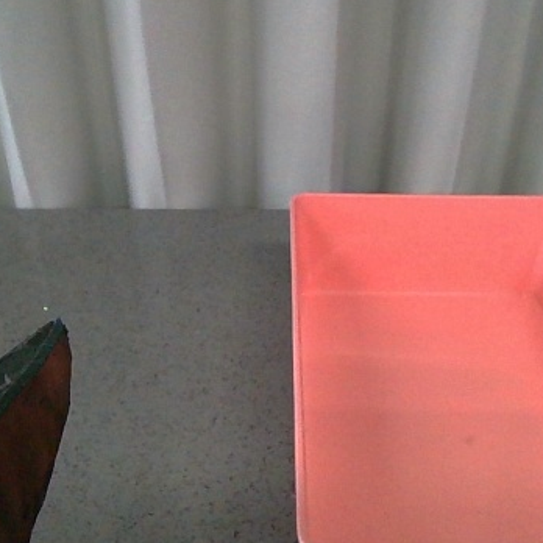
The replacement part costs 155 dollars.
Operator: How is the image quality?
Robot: Somewhat grainy and soft
Operator: Compute the up-down displacement of the bin at pixel [453, 414] from the gripper's pointing axis in the gripper frame. Reply in plain English.
Robot: Go 283 millimetres down.
Operator: lateral delta fingertips to the bin at pixel [453, 414]
Reply in plain English.
Robot: Should be 124 millimetres to the right.
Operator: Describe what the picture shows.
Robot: An empty pinkish-red container sits on a speckled grey surface in front of pale curtains, with part of a dark reddish-brown and green object at the left edge.
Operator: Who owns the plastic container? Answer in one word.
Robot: Unknown
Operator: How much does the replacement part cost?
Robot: The replacement part costs 155 dollars.
